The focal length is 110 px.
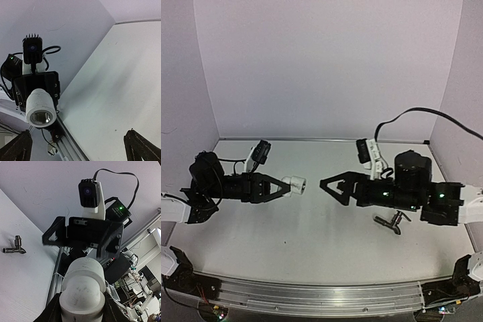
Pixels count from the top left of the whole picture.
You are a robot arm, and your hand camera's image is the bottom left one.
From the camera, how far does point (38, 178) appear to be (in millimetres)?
607

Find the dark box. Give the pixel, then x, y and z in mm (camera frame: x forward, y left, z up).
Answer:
(121,214), at (253, -97, 63)

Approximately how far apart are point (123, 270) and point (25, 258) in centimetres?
151.2

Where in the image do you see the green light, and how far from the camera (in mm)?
(120, 208), 251 mm

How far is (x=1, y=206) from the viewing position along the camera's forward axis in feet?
1.64

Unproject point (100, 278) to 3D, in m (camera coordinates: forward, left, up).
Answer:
(0.085, -0.016, -0.029)

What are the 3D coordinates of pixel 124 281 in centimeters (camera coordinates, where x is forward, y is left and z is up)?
(402.4, -167.0, -154.3)

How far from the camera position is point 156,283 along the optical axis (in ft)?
13.11

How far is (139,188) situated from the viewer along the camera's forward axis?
2.108 ft

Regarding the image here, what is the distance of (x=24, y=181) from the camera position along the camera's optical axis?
1.997ft

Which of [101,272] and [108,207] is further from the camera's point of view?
[108,207]

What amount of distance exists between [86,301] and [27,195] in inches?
29.68

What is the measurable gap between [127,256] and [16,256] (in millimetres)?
1941

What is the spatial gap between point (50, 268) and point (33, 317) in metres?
0.28

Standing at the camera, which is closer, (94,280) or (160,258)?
(94,280)

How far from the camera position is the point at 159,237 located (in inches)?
156.15

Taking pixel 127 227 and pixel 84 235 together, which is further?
pixel 127 227

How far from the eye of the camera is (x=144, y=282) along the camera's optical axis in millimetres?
2371

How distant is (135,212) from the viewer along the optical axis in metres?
0.71
